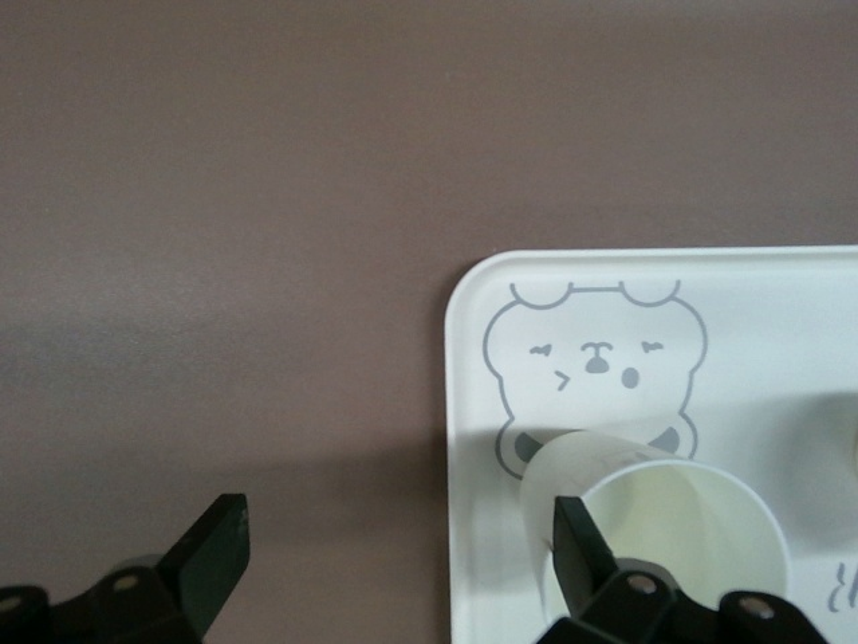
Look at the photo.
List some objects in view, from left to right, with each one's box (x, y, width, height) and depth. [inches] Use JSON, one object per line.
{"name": "white tray", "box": [446, 247, 412, 397], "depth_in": 9.4}
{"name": "white cup", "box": [520, 431, 270, 190], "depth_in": 7.6}

